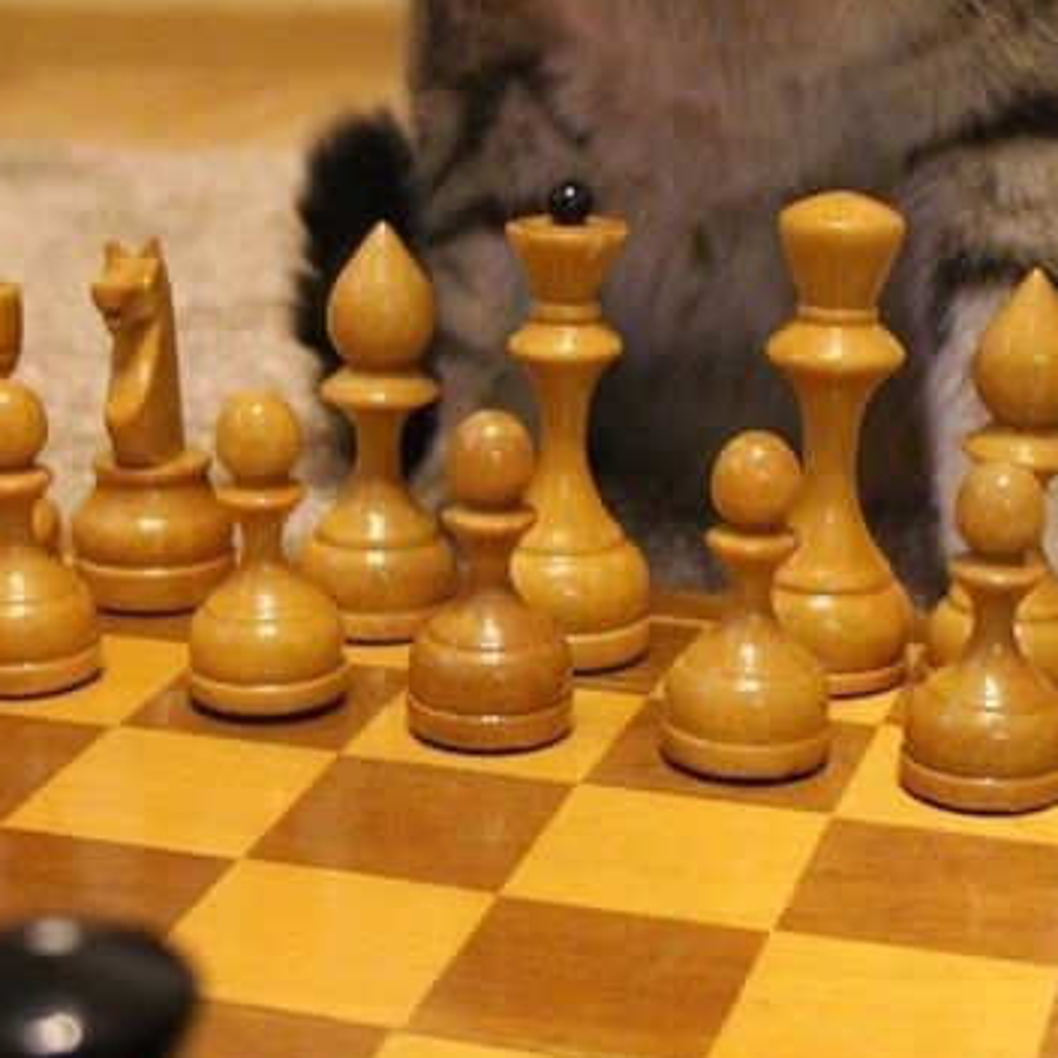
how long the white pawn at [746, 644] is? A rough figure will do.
0.05 m

